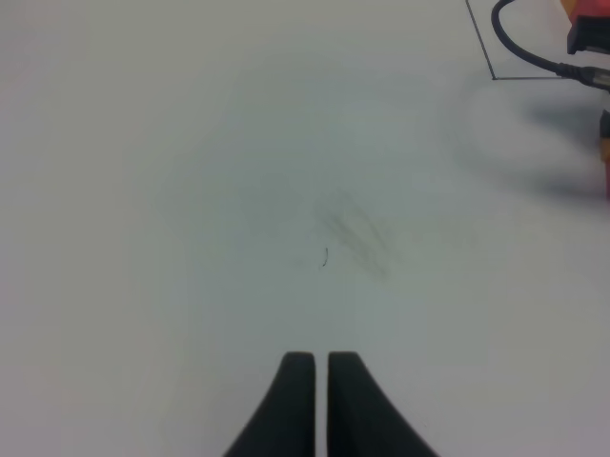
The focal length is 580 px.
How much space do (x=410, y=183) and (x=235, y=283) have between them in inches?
5.69

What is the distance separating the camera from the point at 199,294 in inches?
14.26

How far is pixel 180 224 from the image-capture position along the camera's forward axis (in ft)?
1.29

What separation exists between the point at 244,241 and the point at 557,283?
20.2 cm

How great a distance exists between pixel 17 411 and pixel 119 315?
0.240ft

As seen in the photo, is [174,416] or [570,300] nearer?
[174,416]

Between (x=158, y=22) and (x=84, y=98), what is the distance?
0.11 m

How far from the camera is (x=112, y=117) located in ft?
1.46

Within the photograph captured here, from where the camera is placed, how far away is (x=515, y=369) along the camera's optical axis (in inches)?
13.36

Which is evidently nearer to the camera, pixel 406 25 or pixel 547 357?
pixel 547 357

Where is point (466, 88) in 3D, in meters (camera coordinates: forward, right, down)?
(0.471, 0.131, -0.111)

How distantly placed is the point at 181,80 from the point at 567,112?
306 mm

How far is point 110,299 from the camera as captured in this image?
0.36 metres

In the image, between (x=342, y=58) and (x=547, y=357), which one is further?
(x=342, y=58)

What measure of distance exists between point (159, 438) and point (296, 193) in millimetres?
181

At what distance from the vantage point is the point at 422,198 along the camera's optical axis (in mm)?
407

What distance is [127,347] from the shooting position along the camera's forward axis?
342mm

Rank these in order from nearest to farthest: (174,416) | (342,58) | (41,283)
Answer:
(174,416), (41,283), (342,58)

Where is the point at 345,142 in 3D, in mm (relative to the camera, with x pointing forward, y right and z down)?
(436, 31, -63)

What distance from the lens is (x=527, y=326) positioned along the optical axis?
35.5 centimetres

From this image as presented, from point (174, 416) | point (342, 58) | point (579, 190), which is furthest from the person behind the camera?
point (342, 58)

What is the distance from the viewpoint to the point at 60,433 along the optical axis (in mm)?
313

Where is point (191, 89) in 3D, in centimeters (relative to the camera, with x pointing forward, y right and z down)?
(46.4, -9.0, -10.8)
